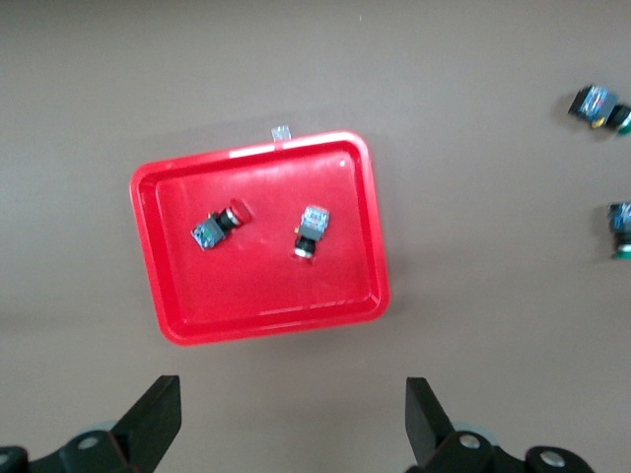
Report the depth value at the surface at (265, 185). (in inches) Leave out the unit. 21.3
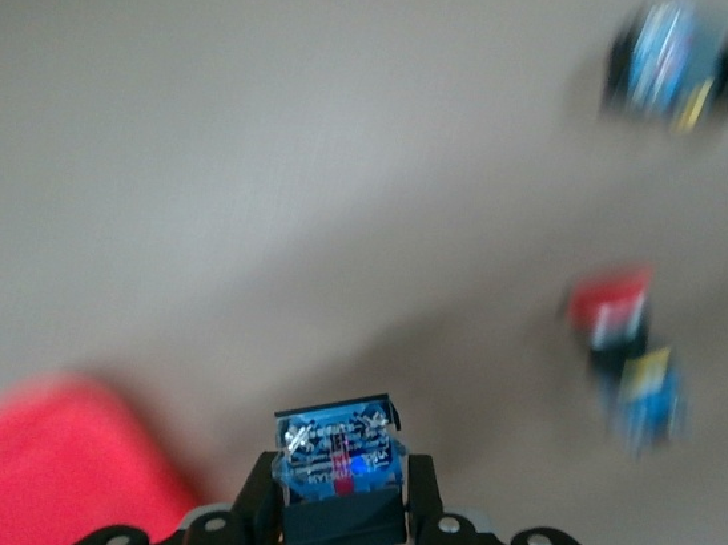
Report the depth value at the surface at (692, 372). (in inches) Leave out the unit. 10.7
